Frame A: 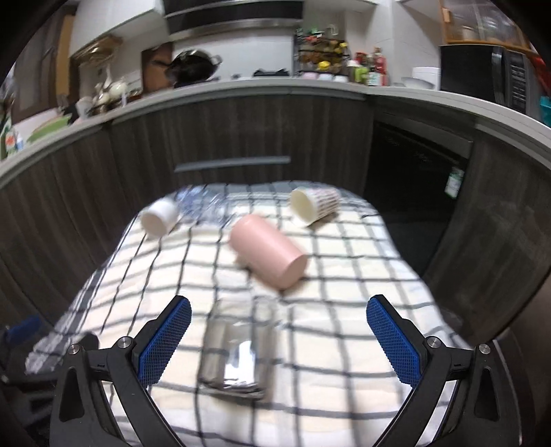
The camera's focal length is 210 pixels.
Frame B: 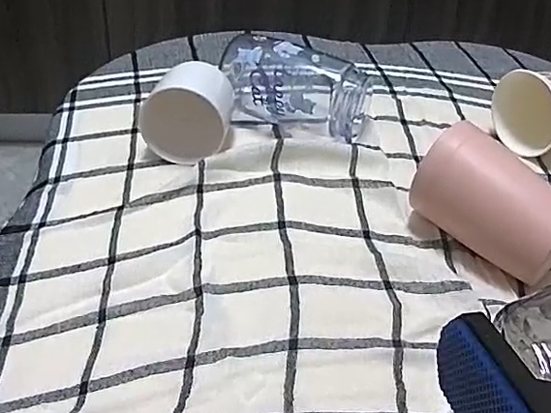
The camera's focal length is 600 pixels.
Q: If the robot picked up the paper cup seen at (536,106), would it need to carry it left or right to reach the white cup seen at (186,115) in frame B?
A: left
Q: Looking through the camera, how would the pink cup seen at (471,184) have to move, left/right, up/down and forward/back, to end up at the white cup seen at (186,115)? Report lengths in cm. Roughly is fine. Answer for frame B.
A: left by 18 centimetres, then up by 5 centimetres, then forward by 10 centimetres
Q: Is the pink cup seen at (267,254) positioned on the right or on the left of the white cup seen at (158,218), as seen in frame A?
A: right
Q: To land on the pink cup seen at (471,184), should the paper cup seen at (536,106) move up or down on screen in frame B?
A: down
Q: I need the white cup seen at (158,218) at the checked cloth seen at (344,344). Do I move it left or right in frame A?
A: right
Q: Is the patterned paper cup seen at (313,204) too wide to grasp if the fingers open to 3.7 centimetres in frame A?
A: yes
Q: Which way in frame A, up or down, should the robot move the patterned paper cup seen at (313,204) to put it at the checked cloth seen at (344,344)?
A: down
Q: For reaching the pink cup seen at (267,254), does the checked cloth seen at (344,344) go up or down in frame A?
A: up
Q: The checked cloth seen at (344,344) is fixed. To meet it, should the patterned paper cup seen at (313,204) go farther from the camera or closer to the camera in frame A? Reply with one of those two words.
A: closer
